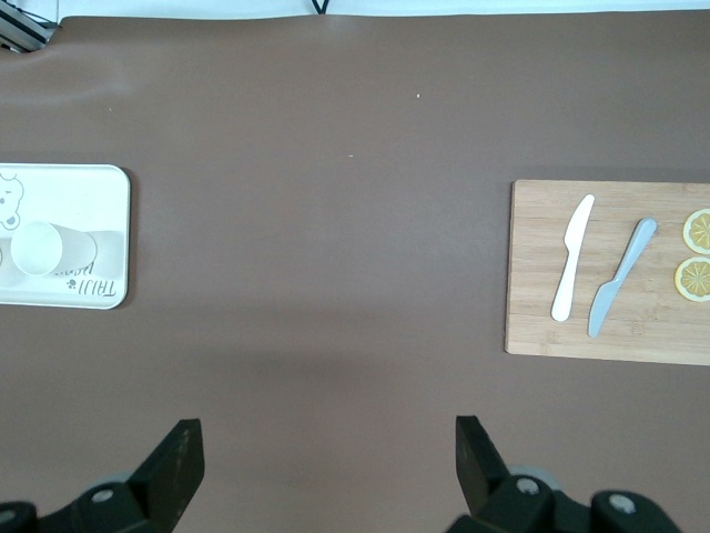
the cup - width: 6.9 centimetres.
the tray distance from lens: 66.2 centimetres.
